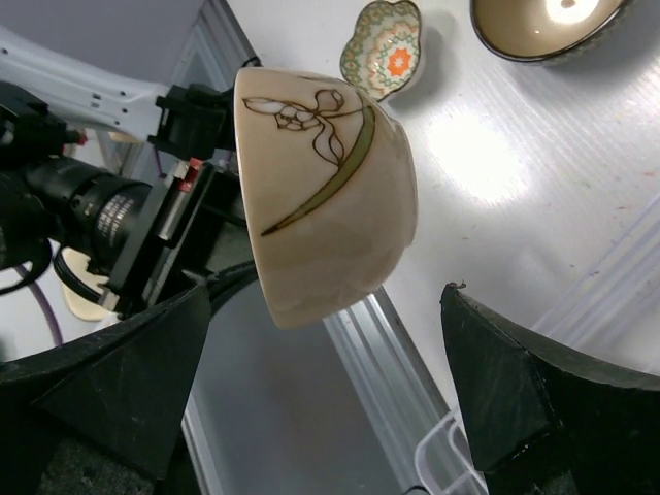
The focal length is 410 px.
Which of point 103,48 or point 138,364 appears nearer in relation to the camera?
point 138,364

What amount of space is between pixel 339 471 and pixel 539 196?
39.8cm

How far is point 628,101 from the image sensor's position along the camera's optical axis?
0.287m

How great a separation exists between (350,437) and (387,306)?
0.576 feet

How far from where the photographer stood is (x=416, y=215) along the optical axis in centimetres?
17.0

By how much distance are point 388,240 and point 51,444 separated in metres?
0.118

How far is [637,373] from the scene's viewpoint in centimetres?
7.3

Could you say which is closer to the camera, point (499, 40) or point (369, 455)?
point (499, 40)

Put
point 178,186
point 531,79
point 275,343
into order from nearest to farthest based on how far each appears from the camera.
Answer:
point 178,186, point 531,79, point 275,343

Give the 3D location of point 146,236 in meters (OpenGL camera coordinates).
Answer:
(-0.103, 0.005, -0.218)

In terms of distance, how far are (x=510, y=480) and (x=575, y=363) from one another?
0.101ft

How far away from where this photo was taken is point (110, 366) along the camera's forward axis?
87 millimetres

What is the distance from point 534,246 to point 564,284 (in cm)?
3.7

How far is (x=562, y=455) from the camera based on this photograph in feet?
0.222

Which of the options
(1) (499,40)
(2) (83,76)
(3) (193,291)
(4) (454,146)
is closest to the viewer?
(3) (193,291)

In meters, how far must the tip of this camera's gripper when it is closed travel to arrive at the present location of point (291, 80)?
0.081

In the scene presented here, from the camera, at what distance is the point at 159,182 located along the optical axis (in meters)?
0.224

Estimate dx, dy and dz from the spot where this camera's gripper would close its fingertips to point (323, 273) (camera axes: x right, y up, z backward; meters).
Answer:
(0.000, 0.008, 0.000)

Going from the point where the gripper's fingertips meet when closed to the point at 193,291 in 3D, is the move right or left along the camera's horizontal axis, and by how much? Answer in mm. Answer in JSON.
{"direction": "left", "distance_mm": 44}

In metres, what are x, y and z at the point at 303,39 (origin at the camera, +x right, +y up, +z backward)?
(-0.045, 0.268, -0.525)

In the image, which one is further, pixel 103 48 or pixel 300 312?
pixel 103 48

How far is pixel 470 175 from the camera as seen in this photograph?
372 millimetres

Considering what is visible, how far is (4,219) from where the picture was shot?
20.9 centimetres

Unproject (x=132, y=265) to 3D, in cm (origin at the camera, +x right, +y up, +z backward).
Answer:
(-11.0, -1.1, -21.6)

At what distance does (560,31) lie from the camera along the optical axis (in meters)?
0.309

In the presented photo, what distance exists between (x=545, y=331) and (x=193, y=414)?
2.235ft

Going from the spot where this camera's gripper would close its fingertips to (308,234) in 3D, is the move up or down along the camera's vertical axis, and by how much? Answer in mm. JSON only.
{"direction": "up", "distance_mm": 22}
